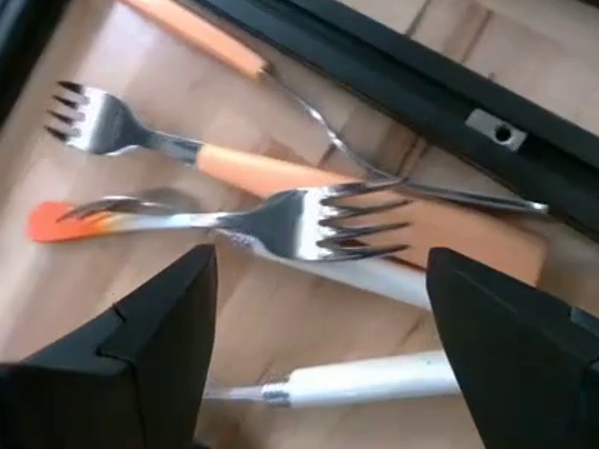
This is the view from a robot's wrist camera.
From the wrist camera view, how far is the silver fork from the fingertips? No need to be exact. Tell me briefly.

0.04 m.

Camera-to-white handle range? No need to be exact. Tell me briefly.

Its depth is about 0.14 m.

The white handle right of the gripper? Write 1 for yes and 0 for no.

1

